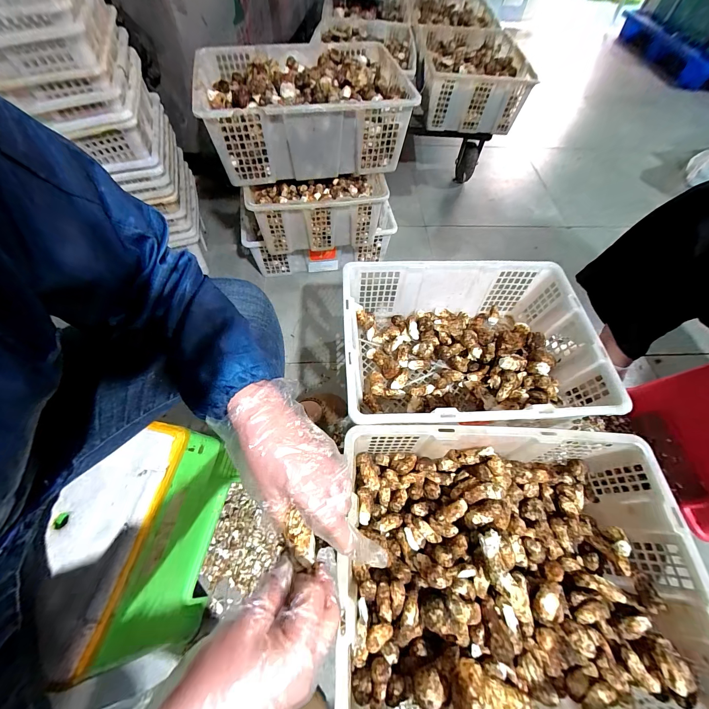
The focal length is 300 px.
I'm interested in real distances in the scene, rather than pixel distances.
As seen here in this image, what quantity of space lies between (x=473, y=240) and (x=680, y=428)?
2.745 ft

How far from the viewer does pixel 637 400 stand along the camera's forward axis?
32.09 inches

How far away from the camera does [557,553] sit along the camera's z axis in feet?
1.621

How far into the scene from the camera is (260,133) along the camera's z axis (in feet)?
2.310

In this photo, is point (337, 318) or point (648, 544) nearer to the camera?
point (648, 544)

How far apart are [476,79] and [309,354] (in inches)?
36.52

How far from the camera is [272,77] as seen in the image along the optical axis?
0.777 meters

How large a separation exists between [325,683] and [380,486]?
0.393 m

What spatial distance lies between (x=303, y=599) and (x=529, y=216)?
1.427m

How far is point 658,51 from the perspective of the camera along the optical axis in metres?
1.657

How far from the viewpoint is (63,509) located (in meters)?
0.438

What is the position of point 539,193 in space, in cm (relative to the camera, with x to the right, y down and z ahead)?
(77.3, -67.3, 127.6)

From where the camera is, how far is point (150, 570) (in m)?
0.461

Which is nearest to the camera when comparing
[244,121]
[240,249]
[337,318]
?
[244,121]

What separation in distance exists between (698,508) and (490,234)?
0.989m

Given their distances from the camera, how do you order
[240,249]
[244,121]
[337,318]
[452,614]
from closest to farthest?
[452,614], [244,121], [337,318], [240,249]

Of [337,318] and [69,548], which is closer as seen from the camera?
[69,548]

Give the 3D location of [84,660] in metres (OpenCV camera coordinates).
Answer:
(-0.323, 0.366, 0.365)

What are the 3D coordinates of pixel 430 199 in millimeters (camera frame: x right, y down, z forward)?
(321, -653, 1286)

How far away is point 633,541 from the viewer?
48.5 centimetres

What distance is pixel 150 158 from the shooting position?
2.500 ft

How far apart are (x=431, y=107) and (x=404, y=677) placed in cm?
140.5

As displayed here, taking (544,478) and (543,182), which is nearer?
(544,478)
